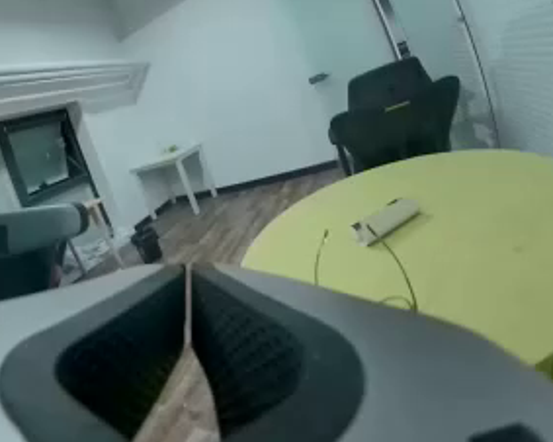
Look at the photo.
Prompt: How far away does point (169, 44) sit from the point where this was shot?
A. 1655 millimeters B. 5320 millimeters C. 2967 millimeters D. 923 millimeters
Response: C.

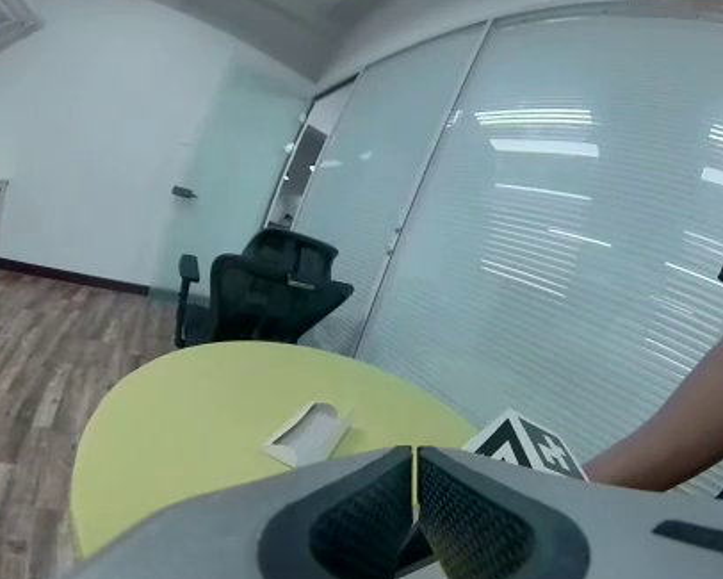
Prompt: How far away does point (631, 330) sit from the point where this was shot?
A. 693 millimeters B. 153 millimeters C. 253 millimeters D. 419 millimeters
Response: D.

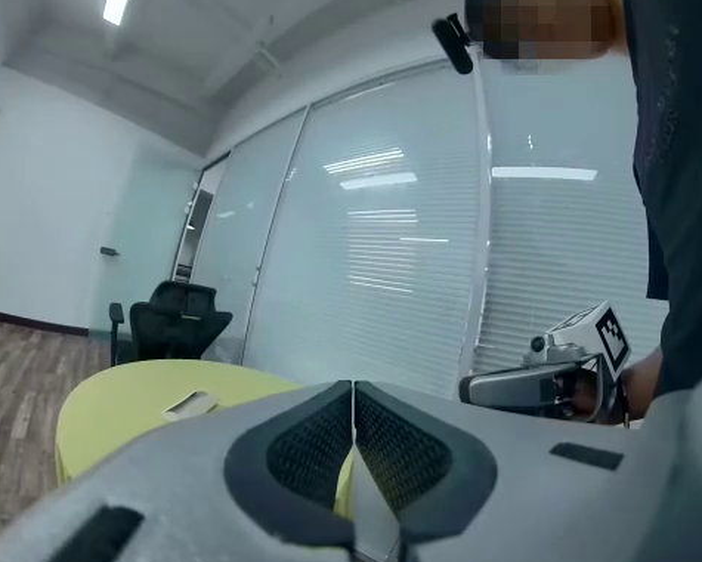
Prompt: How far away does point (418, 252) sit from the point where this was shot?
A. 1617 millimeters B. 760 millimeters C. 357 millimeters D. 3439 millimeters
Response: B.

